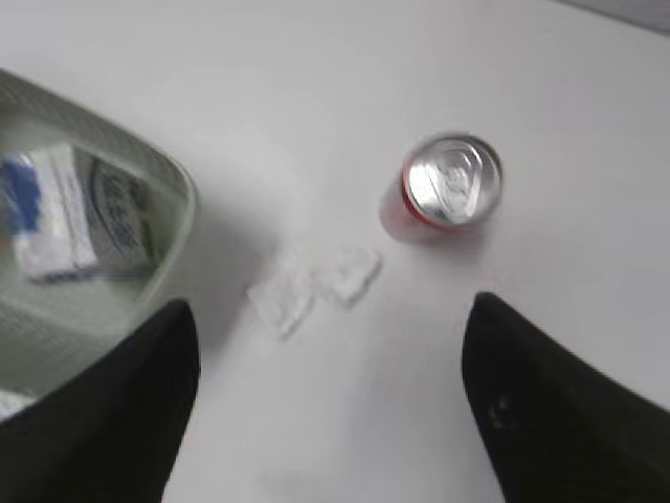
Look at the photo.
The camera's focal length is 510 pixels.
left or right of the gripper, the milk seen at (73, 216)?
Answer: Left!
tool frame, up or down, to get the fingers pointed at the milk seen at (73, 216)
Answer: It's down.
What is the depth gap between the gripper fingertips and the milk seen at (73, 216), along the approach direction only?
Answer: The milk seen at (73, 216): 18.3 cm.
